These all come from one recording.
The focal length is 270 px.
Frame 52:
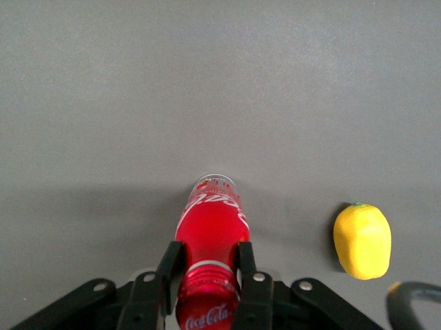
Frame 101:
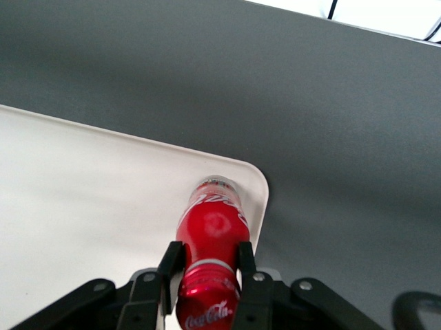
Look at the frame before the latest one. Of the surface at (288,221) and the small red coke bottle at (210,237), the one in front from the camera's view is the small red coke bottle at (210,237).
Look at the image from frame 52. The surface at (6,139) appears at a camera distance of 27.5 cm.
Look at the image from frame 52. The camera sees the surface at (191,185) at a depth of 28.8 cm.
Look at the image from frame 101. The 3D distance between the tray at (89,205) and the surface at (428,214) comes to 38.5 cm.
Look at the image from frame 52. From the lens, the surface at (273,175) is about 28.9 cm away.
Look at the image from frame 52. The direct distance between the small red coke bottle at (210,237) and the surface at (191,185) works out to 14.7 cm.
